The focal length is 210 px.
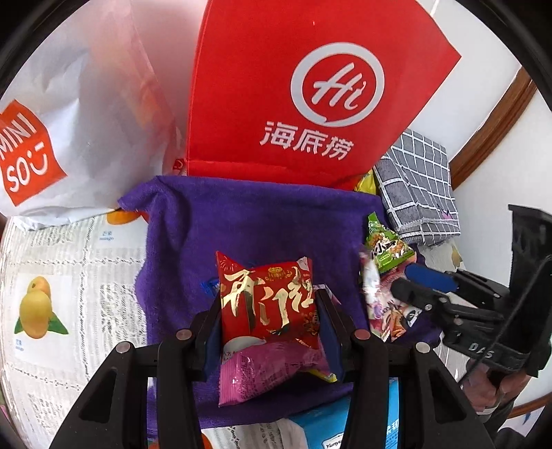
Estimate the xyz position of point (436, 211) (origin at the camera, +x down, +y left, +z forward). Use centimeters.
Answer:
(-5.4, -31.1, 30.8)

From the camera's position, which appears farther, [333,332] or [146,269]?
[146,269]

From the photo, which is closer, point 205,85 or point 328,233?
point 205,85

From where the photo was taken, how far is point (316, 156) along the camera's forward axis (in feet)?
0.68

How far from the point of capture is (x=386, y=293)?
0.20 metres

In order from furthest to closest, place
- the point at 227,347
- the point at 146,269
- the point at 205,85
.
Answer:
the point at 146,269
the point at 205,85
the point at 227,347

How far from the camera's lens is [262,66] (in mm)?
112

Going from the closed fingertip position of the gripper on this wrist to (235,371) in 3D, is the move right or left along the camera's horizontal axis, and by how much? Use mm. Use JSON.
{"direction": "left", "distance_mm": 25}

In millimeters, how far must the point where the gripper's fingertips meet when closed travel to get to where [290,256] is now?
94

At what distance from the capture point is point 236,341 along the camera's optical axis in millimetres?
87

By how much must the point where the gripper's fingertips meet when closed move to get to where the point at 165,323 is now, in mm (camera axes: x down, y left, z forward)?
(26, 78, 1)

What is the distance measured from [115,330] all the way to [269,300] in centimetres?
14.7

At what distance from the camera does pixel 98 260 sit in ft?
0.50

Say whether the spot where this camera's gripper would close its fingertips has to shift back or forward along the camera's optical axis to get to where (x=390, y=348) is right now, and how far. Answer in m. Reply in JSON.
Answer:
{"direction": "back", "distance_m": 0.063}

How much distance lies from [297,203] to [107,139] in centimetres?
20.5

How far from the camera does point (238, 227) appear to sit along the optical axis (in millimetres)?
217

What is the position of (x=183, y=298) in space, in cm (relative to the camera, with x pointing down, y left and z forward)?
(4.8, 7.4, 16.1)

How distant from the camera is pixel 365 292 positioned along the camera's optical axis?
21.2 centimetres

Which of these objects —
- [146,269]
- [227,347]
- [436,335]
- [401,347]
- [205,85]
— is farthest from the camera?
[436,335]

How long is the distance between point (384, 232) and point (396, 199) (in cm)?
6.4

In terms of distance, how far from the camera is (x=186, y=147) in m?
0.17

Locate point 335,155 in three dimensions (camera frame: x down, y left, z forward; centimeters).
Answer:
(-9.1, -6.9, 20.9)

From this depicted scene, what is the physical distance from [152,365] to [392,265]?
23.6 cm

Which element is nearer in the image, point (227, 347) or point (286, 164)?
point (227, 347)

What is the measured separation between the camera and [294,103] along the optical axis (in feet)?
0.48

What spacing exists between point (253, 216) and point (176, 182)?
3.53 inches

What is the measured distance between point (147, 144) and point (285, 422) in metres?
0.26
